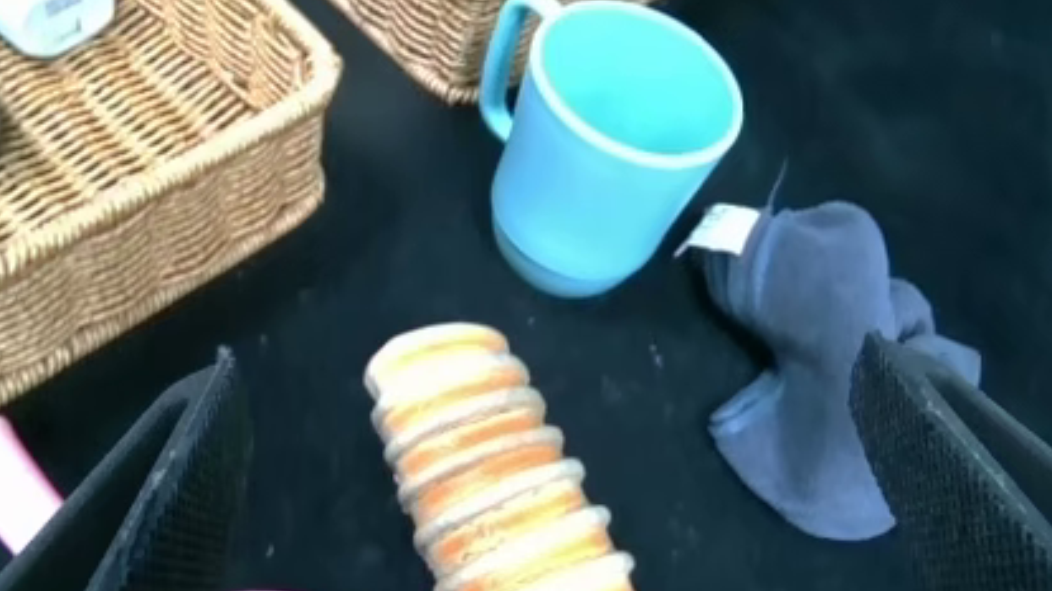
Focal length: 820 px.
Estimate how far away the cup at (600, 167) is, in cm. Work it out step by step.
Physical size ≈ 11.3 cm
Opposite edges: (581, 296), (626, 3)
Apparent size = sqrt((626 - 581)^2 + (296 - 3)^2) = 296 px
Distance from the camera = focal length * physical size / apparent size = 820 * 11.3 / 296 = 31.3 cm
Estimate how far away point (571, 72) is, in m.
0.316
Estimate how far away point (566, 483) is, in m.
0.276
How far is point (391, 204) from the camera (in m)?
0.358
